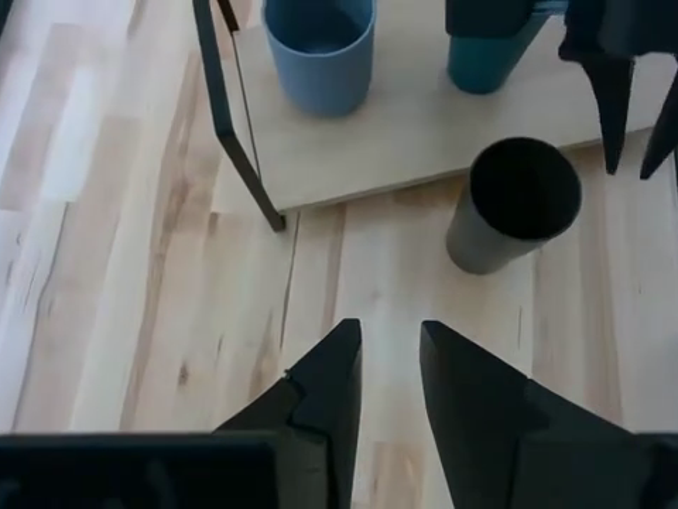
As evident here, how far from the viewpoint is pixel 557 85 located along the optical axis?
1.371ft

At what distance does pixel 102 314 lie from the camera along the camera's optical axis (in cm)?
42.4

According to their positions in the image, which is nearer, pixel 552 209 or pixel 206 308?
pixel 552 209

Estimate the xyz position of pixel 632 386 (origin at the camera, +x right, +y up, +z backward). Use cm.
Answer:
(25.4, -11.4, -38.6)

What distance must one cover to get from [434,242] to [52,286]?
0.36 metres

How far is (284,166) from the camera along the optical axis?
0.41m

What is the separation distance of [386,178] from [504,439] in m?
0.35

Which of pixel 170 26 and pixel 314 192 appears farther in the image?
pixel 170 26

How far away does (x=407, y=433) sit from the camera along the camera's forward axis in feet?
1.26

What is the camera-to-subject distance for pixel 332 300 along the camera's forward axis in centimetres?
41.8

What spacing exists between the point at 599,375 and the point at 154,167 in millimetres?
460

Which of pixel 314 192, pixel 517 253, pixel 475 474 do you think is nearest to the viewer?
pixel 475 474

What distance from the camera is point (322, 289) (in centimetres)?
42.2

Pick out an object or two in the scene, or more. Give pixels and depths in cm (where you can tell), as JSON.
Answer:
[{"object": "dark teal-green cup", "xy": [495, 57], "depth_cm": 36.8}, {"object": "blue-grey mug", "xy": [317, 51]}, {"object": "black cup", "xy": [514, 205], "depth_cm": 36.3}, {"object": "pale wood shelf", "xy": [417, 142], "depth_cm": 40.8}]

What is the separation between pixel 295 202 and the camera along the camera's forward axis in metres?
0.40

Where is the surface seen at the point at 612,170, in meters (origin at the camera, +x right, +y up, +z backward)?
(0.146, 0.045, -0.240)

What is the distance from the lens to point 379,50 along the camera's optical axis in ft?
1.44

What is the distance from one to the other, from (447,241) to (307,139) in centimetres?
15.7
